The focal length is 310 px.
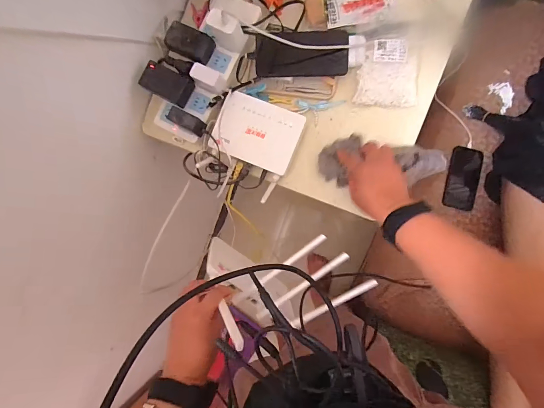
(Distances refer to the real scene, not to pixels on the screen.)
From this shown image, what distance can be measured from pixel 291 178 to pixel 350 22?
287 mm

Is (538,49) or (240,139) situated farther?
(538,49)

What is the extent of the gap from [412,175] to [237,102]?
12.94 inches

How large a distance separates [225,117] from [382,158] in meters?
0.274

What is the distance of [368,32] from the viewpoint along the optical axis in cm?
51.7

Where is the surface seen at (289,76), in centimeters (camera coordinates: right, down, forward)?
(3.1, -23.1, 56.1)

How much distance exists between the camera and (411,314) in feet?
2.500

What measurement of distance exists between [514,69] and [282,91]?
706 mm

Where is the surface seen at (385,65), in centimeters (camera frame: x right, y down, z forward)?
(19.4, -23.7, 52.8)

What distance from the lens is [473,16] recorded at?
803 millimetres

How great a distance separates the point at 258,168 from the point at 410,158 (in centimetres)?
26.1

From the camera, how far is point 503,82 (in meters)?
0.836

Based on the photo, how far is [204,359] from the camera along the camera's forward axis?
15.41 inches

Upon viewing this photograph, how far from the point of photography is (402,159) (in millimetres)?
529

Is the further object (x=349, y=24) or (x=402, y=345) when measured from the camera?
(x=402, y=345)

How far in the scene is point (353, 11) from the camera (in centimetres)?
53.8

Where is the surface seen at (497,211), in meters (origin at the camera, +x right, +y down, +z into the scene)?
(0.600, 0.020, 0.823)

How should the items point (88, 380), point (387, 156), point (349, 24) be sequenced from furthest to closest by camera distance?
point (88, 380), point (349, 24), point (387, 156)

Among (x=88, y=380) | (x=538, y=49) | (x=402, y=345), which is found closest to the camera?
(x=88, y=380)

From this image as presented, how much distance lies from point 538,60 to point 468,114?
22.7 centimetres

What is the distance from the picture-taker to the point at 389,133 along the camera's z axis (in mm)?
544

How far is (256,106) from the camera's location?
0.538 metres
